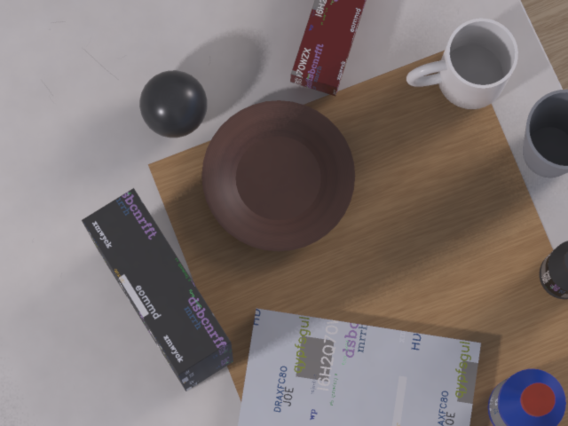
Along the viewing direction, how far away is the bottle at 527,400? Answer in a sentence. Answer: It's roughly 1.80 m from the lens.
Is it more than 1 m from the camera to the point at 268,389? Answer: Yes
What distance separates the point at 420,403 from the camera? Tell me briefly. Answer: 1.91 m.
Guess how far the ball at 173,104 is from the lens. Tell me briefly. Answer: Roughly 1.90 m.
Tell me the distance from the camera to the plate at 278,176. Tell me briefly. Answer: Around 1.95 m.
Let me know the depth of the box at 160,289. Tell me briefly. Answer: About 1.74 m.
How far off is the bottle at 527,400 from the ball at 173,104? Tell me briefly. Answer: Close to 0.44 m.
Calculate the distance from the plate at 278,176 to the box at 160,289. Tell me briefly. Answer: Looks like 0.26 m.
